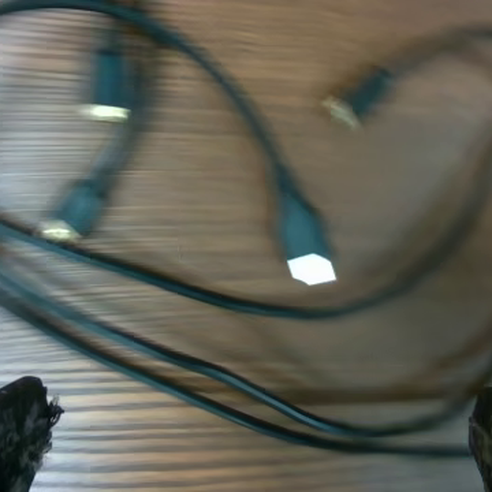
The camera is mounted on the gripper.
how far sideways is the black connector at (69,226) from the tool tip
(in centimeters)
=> 7.9 cm left.
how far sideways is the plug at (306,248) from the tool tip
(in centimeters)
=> 1.9 cm right.
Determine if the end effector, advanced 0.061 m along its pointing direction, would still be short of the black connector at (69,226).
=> Yes.
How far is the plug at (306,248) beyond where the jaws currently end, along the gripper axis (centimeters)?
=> Approx. 11.1 cm.
